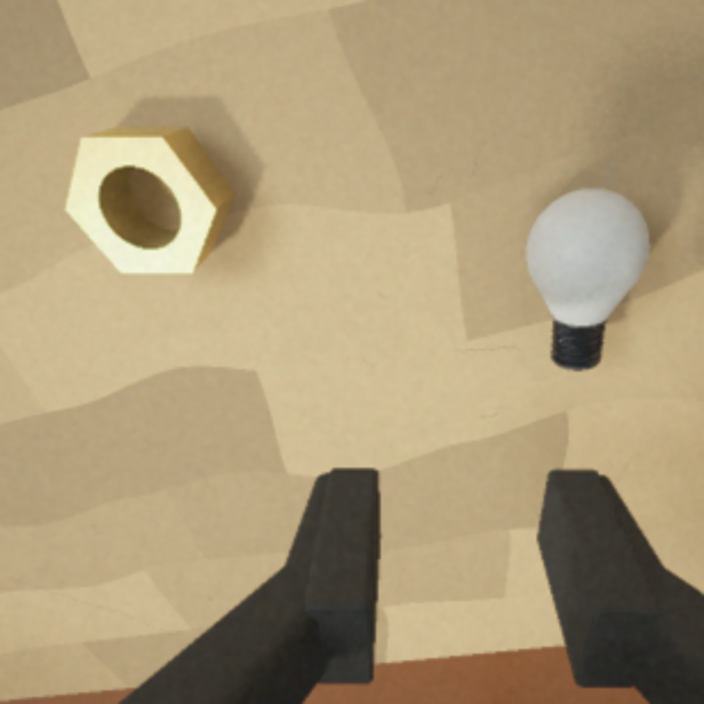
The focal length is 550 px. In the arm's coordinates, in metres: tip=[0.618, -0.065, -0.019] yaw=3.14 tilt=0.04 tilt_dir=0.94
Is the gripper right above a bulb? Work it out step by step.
Bulb: pixel (585, 269)
Where the gripper would land: (445, 319)
Offset right in the picture ≈ 0.030 m
Offset up in the picture ≈ 0.026 m
Picture right, in the arm's axes = (cos(yaw), sin(yaw)) = (cos(3.14), sin(3.14)) = (-1.000, 0.002)
Picture up, in the arm's axes = (-sin(yaw), cos(yaw)) = (-0.002, -1.000)
Move = offset right × picture right + offset up × picture up = 0.030 × (-1.000, 0.002) + 0.026 × (-0.002, -1.000) = (-0.030, -0.026) m
Goal = tip + move = (0.618, -0.065) + (-0.030, -0.026) = (0.588, -0.091) m
Distance to move = √((-0.030)² + (-0.026)²) = 0.040 m
Lined up (within 0.02 m)? 0.040 ≥ 0.02, so no
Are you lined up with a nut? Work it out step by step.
Nut: pixel (120, 214)
Where the gripper would land: (445, 319)
Offset right in the picture ≈ -0.086 m
Offset up in the picture ≈ 0.033 m
Picture right, in the arm's axes = (cos(yaw), sin(yaw)) = (cos(3.14), sin(3.14)) = (-1.000, 0.002)
Picture up, in the arm's axes = (-sin(yaw), cos(yaw)) = (-0.002, -1.000)
Move = offset right × picture right + offset up × picture up = -0.086 × (-1.000, 0.002) + 0.033 × (-0.002, -1.000) = (0.086, -0.033) m
Goal = tip + move = (0.618, -0.065) + (0.086, -0.033) = (0.704, -0.098) m
Distance to move = √(0.086² + (-0.033)²) = 0.092 m
Lined up (within 0.02 m)? 0.092 ≥ 0.02, so no
